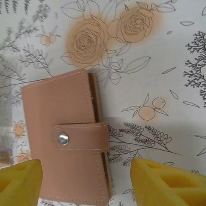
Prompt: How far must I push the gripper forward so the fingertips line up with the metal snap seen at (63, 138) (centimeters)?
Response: Close to 3.7 cm.

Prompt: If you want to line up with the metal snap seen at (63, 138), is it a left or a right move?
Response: I'd say left.

